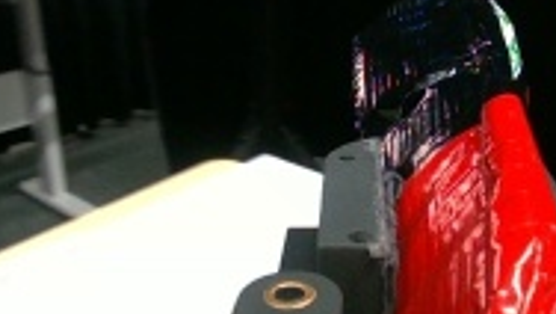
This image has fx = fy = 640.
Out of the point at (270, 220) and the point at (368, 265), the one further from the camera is the point at (270, 220).
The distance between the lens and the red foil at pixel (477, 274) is 2.9 inches.
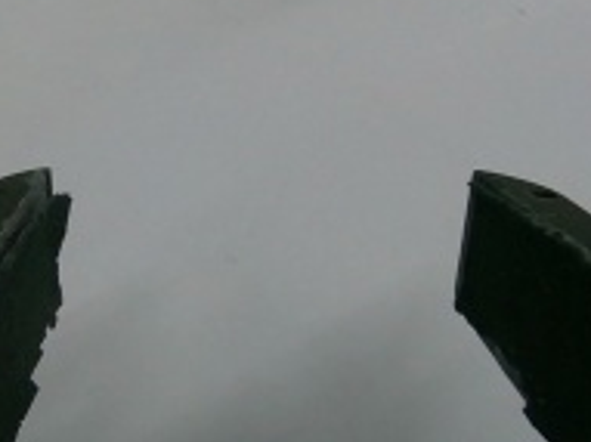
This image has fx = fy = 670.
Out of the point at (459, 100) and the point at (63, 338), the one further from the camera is the point at (459, 100).
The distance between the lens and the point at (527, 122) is 8.6 inches.
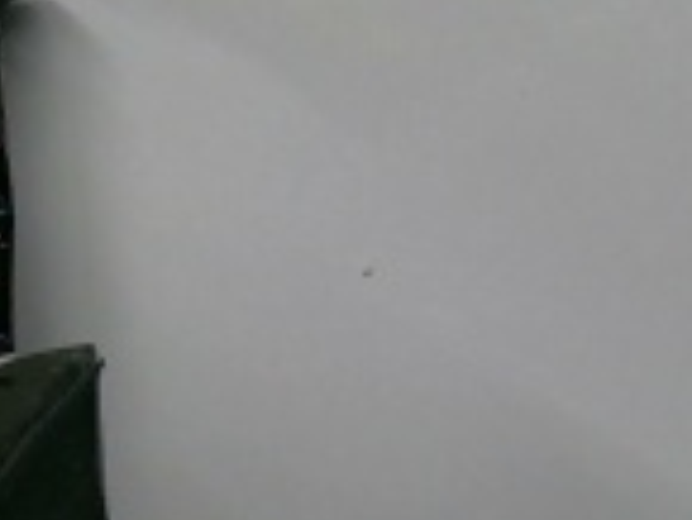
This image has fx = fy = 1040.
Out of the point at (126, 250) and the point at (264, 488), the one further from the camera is the point at (126, 250).
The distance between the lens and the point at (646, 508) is 6.3 inches.
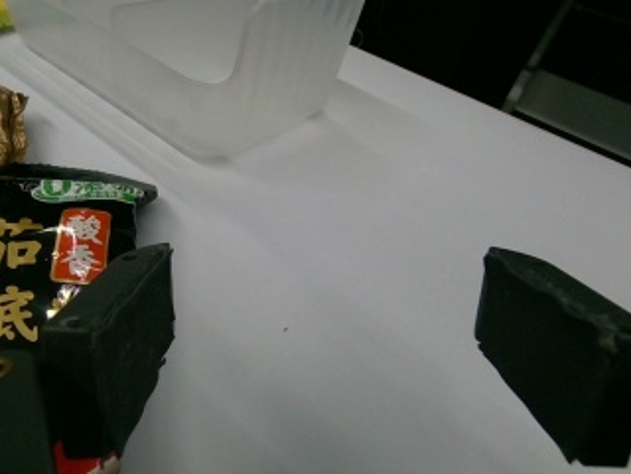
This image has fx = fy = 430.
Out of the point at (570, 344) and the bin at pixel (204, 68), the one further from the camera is the bin at pixel (204, 68).
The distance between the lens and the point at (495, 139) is 14.0 inches.
